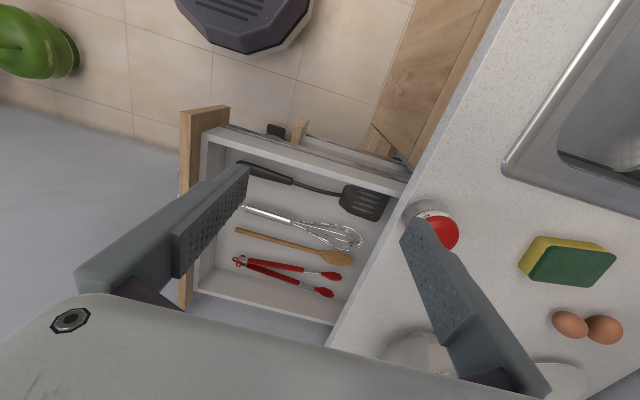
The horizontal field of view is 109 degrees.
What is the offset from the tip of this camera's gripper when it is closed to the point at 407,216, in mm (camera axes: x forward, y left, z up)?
(181, -120, -19)

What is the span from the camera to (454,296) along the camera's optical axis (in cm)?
9.3

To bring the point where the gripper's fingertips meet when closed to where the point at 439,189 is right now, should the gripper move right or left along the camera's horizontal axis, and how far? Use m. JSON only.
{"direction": "right", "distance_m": 0.166}

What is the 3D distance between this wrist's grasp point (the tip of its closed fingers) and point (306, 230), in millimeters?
379

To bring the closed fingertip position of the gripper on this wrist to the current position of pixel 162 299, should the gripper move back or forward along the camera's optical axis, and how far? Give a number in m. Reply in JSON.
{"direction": "back", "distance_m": 0.088}

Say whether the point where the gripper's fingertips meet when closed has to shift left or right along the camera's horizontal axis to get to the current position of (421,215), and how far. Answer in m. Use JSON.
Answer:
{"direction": "right", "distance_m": 0.129}

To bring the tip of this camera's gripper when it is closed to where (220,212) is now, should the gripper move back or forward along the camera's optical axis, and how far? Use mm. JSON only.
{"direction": "back", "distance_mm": 39}

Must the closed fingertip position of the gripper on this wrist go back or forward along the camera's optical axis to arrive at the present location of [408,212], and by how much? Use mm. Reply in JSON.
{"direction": "forward", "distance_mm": 183}

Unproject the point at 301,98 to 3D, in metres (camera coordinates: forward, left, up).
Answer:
(1.125, 0.091, 0.499)

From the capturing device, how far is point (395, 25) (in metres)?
0.974

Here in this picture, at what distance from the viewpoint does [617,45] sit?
0.242m

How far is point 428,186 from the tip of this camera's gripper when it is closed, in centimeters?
23.7

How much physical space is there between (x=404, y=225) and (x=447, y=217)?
0.060m

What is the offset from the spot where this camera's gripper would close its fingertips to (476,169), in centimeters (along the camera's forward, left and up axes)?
(16.7, -20.8, 4.6)

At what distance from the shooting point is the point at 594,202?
31.9 cm

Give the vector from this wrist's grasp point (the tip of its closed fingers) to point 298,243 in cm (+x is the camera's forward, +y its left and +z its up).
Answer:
(41.9, 5.9, -10.3)

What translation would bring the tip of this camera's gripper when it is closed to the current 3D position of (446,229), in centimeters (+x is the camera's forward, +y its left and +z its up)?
(14.1, -15.3, -3.3)

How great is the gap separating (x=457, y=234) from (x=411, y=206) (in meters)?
0.068

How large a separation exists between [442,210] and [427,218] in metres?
0.033

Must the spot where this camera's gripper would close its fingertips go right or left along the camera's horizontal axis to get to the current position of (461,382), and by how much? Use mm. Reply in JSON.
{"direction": "right", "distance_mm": 24}
